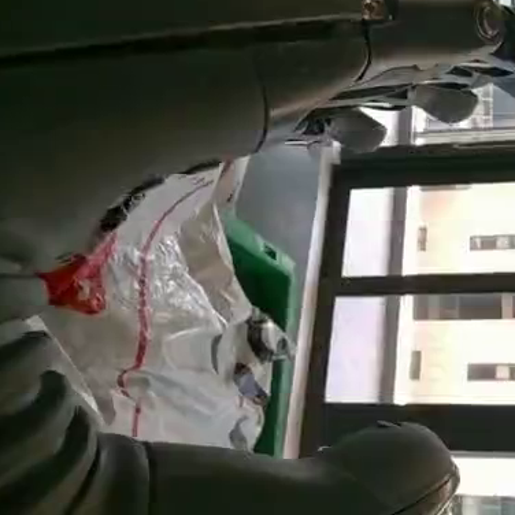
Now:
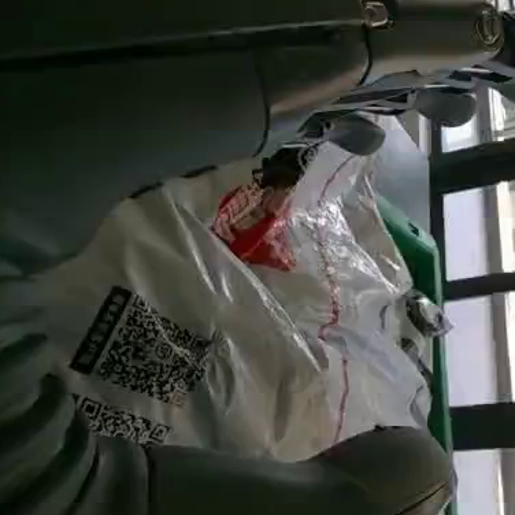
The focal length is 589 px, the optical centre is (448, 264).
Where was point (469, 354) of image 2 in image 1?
[357, 349]
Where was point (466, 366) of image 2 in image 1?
[353, 361]
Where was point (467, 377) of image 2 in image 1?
[353, 372]
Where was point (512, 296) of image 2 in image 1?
[407, 298]
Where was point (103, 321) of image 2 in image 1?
out of view
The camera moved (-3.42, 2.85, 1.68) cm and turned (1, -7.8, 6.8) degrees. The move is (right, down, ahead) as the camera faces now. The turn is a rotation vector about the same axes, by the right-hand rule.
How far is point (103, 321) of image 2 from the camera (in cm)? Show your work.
In image 1: out of view, so can't triangulate
Depth by eye ≈ 11.8 cm
